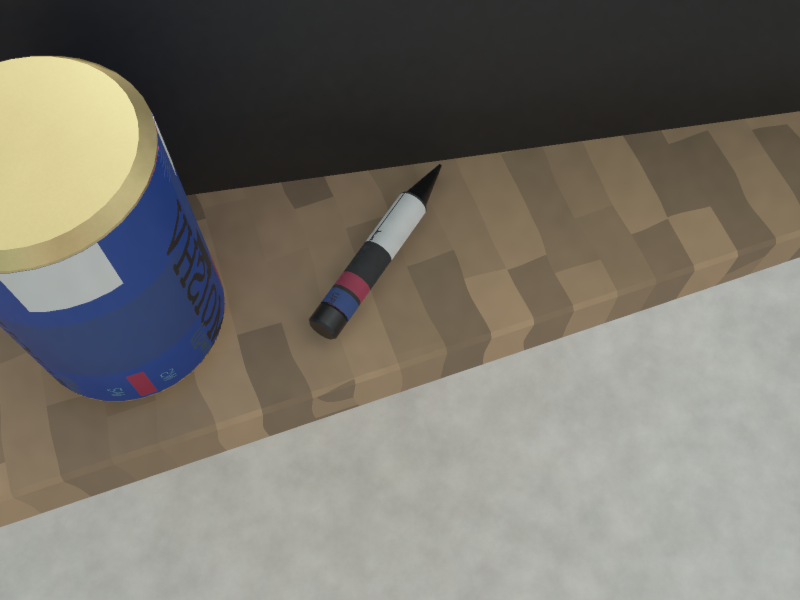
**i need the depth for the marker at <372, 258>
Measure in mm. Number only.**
321

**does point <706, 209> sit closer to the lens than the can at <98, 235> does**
No

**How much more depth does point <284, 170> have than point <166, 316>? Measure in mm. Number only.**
77

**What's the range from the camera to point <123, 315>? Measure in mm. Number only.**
251

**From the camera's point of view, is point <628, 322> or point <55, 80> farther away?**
point <628, 322>

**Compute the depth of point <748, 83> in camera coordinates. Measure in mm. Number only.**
346

